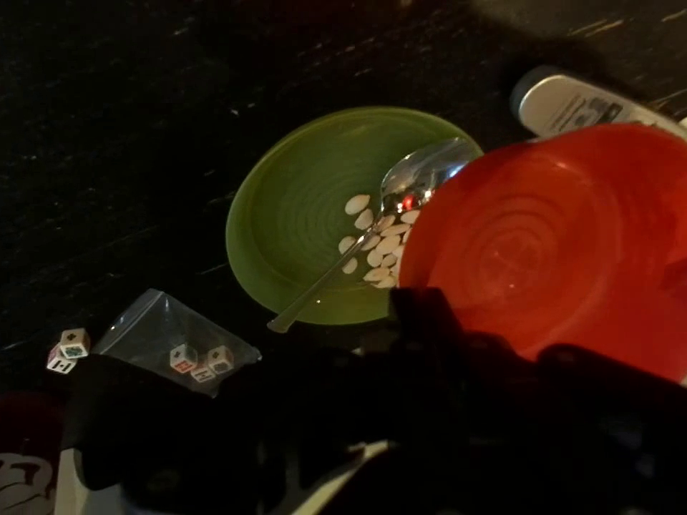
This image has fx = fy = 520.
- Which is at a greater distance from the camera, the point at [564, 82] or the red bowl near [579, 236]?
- The point at [564, 82].
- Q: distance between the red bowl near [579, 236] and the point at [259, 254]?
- 8.9 inches.
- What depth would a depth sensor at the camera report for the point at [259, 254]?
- 14.8 inches.
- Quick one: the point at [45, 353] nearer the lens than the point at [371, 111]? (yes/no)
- No.
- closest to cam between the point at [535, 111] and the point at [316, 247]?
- The point at [535, 111].
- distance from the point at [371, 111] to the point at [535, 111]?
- 4.0 inches.
